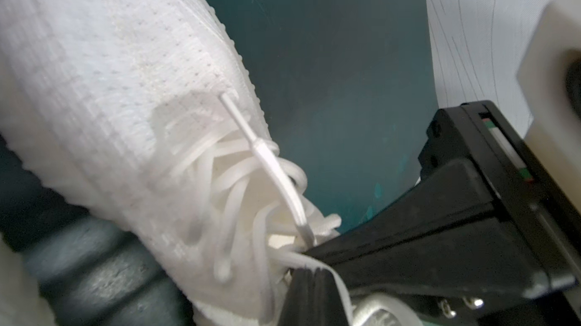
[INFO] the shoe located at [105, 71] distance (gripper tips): 92 mm
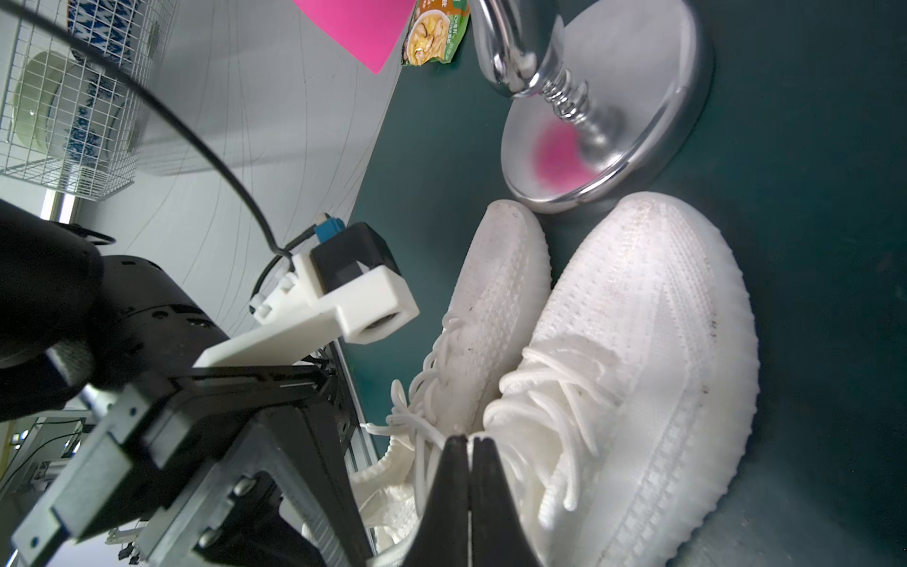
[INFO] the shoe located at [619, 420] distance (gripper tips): 73 mm
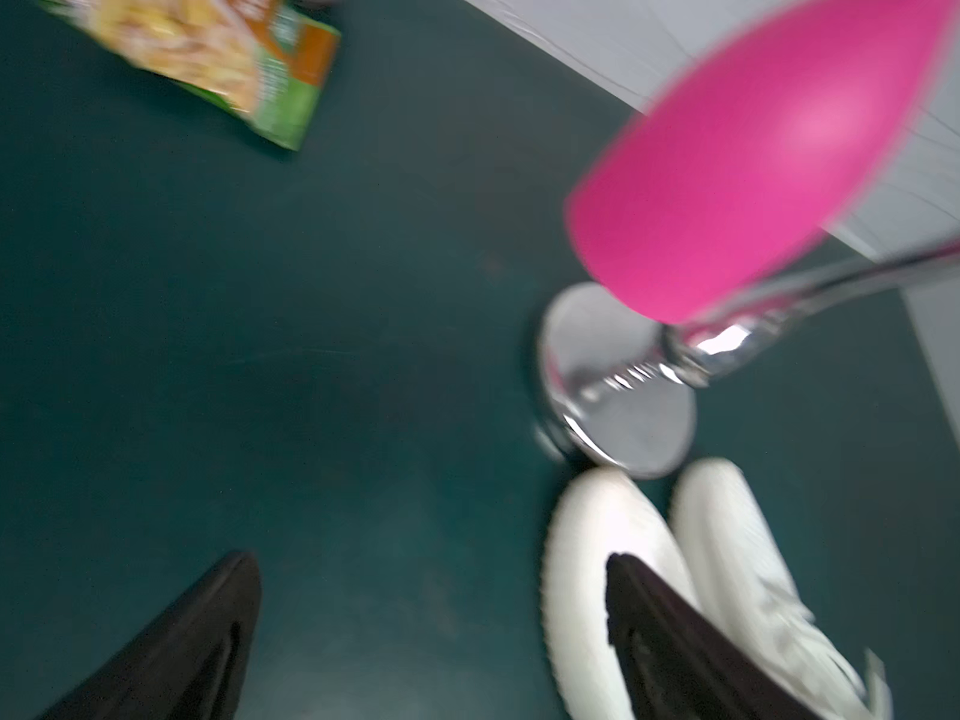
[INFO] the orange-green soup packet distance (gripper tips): 311 mm
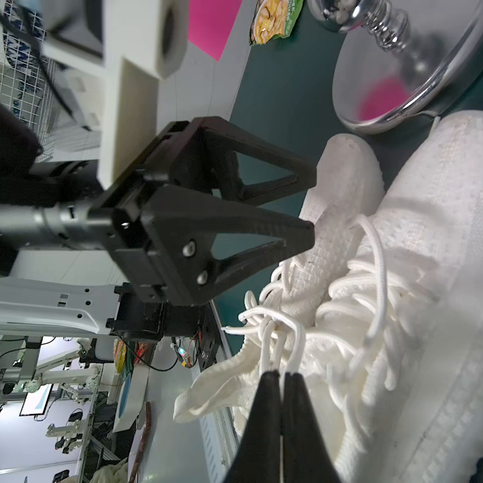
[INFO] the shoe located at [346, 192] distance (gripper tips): 144 mm
